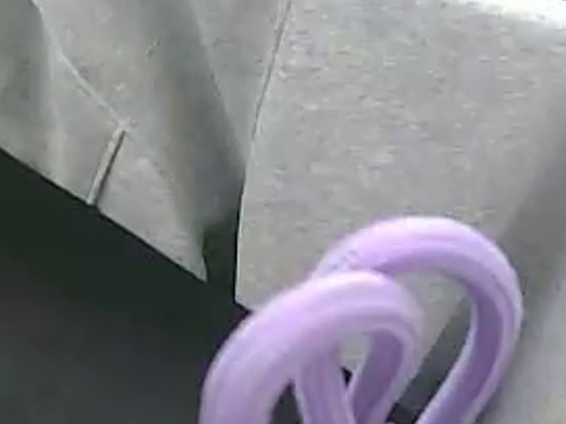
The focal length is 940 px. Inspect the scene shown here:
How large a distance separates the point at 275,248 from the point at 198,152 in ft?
0.273

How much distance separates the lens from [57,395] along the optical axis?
551 mm

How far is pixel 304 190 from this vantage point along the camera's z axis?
607mm

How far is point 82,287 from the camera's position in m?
0.626

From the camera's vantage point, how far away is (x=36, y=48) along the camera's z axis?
2.134ft

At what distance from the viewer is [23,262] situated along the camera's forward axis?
2.084 ft

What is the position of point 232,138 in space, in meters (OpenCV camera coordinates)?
(-0.033, -0.048, 0.639)

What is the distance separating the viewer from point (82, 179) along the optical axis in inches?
27.07

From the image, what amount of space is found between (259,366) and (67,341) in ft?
1.664

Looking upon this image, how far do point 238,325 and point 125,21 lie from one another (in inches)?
7.89

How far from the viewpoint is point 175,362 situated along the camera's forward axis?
0.584m

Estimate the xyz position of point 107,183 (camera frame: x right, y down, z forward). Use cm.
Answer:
(-12.0, -1.8, 67.7)

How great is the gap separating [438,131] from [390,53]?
0.055 m

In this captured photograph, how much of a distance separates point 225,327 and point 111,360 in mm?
77

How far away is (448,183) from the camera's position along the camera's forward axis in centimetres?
57.8

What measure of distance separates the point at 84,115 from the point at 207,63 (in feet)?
0.330

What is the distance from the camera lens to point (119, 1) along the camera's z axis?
0.600m

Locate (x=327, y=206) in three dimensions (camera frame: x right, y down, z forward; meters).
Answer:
(0.028, -0.003, 0.606)
